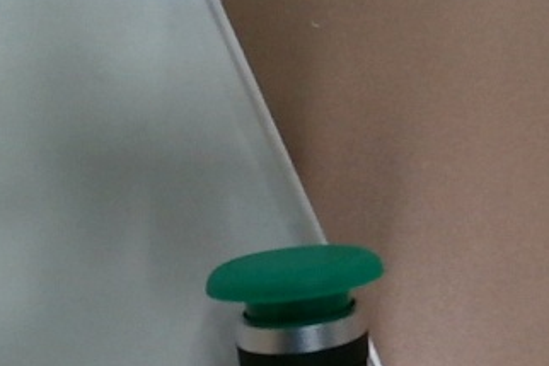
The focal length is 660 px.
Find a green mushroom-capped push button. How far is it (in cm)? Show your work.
Location: (292, 285)
Endpoints: (207, 285), (364, 285)
Size in pixels = 364 − 207 = 157 px
Physical size ≈ 3.5 cm
Distance = focal length × physical size ÷ size in pixels = 660 × 3.5 ÷ 157 = 14.7 cm
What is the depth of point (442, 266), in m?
0.246
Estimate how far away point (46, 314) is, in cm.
20.8
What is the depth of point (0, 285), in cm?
20.5
